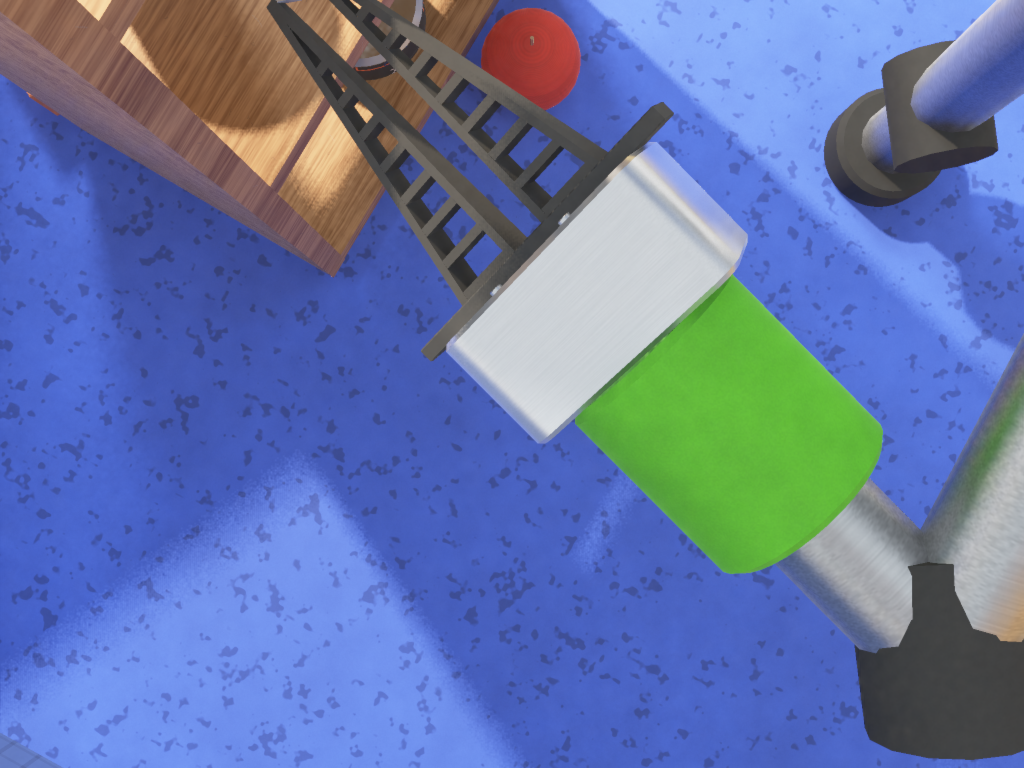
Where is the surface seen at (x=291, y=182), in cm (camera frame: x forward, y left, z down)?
(69.1, 15.3, -14.0)

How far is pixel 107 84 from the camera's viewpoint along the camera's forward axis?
12.01 inches

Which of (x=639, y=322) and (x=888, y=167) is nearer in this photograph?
(x=639, y=322)

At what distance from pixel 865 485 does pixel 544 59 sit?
41.0cm

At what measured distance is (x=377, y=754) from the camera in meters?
0.693

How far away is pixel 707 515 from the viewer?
0.324m

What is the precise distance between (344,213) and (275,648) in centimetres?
30.8

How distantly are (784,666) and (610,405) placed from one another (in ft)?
1.478

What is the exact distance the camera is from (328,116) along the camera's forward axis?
2.273ft

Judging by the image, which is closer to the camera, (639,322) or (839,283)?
(639,322)

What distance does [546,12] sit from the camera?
0.659m

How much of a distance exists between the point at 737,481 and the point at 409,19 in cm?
46.2

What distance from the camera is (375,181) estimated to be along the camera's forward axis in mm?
691

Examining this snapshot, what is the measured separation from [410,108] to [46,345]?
307mm

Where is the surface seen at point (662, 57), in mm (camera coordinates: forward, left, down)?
(710, -108, -233)

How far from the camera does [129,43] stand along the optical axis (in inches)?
19.26

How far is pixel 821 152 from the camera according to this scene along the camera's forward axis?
27.87 inches

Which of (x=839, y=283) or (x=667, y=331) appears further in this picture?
(x=839, y=283)

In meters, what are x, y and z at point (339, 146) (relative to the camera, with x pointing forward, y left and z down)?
(0.692, 0.120, -0.165)

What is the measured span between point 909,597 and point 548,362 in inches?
5.61

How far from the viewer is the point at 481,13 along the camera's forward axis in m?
0.695
